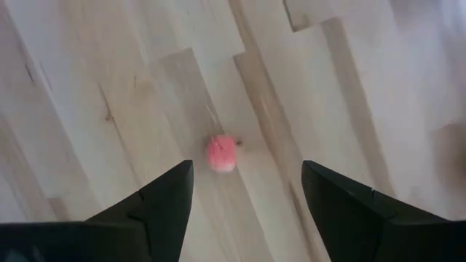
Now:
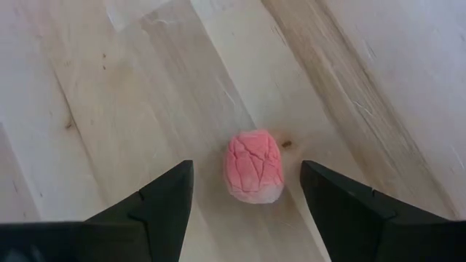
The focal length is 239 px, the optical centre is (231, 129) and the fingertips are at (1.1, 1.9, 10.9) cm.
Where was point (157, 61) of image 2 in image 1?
[170, 86]
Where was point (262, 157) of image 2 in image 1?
[226, 150]
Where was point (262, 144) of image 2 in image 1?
[227, 143]
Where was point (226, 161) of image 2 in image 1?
[208, 151]
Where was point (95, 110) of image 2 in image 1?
[127, 111]
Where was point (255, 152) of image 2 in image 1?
[223, 147]
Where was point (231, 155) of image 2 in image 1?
[211, 148]
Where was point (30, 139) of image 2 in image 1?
[79, 123]
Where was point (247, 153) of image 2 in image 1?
[219, 147]
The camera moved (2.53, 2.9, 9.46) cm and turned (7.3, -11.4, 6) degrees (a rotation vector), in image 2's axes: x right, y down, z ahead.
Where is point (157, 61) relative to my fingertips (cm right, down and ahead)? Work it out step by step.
Match in image 1: (170, 86)
Lens distortion: small
Corrected for the turn = (170, 86) rotated by (-7.3, 11.4, -6) degrees = (217, 122)
Parallax in y = 122 - 61 = 61 px
Pixels from centre = 122 - 129 = -7 px
Depth = (focal length * move down - pixels from centre * move ahead) / parallax = (239 * 2.9 - (-7) * 9.46) / 61 = (693.1 - (-66.22)) / 61 = 759.32 / 61 = 12.4 cm
Right of the camera = (x - centre x) * depth / focal length = (157 - 231) * 12.4 / 239 = -3.8 cm
Down from the camera = (y - centre y) * depth / focal length = (61 - 129) * 12.4 / 239 = -3.5 cm
Offset = (right, down, depth) - fingertips = (-3.8, -3.5, 12.4) - (1.1, 1.9, 10.9) = (-4.9, -5.4, 1.5) cm
Between the fingers? no
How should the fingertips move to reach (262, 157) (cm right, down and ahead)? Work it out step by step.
Match in image 1: (226, 150)
Lens distortion: small
Corrected for the turn = (226, 150) rotated by (-7.3, 11.4, -6) degrees = (278, 180)
Parallax in y = 180 - 157 = 23 px
Pixels from centre = 180 - 129 = 51 px
Depth = (focal length * move down - pixels from centre * move ahead) / parallax = (239 * 2.9 - 51 * 9.46) / 23 = (693.1 - 482.46) / 23 = 210.64 / 23 = 9.2 cm
Right of the camera = (x - centre x) * depth / focal length = (262 - 231) * 9.2 / 239 = 1.2 cm
Down from the camera = (y - centre y) * depth / focal length = (157 - 129) * 9.2 / 239 = 1.1 cm
Offset = (right, down, depth) - fingertips = (1.2, 1.1, 9.2) - (1.1, 1.9, 10.9) = (0.1, -0.8, -1.7) cm
Between the fingers? maybe
